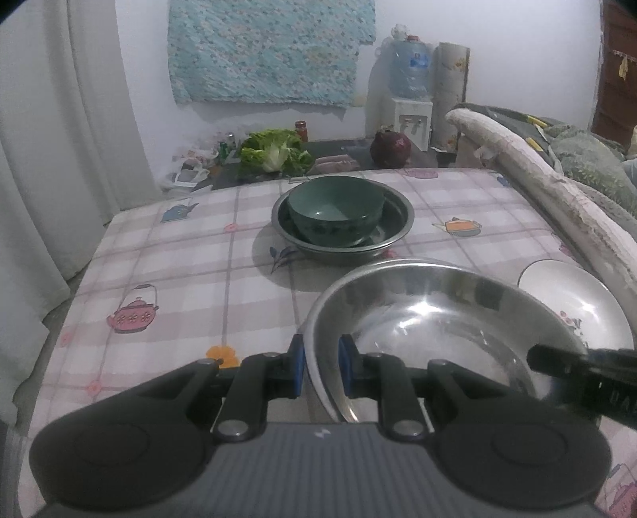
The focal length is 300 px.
Prompt: How far off is the large steel bowl located at column 446, row 318 from the spot at column 122, row 273?
Response: 40.5cm

Prompt: How far does the large steel bowl located at column 446, row 318 lie from the point of view of this shot?
Response: 20.4cm

Prompt: Where along the depth axis is the spot at column 385, row 53, counting from the camera?
Response: 153.8cm

Prompt: What is the depth value of the spot at column 108, row 84?
Response: 100.8cm

Prompt: Find the distance between the spot at column 387, row 205 and the camera.
Response: 37.7cm

Prompt: What's the camera depth reading for the spot at column 122, row 273?
Response: 35.6cm

Prompt: How far is the spot at column 206, row 310 away from the spot at column 108, row 84?
Response: 157.2cm

Prompt: Report the depth value at the spot at column 553, row 209.
Response: 42.7cm

